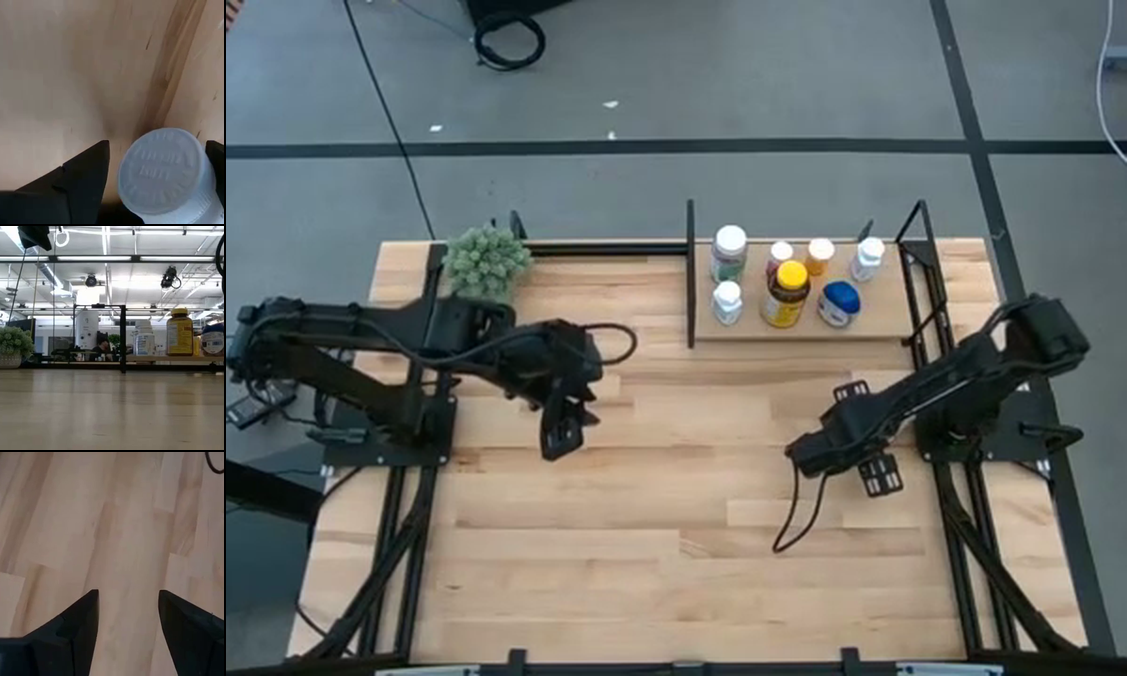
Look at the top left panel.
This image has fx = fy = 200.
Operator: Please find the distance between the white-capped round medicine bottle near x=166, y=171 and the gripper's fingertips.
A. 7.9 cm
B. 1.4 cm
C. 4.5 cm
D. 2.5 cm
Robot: D
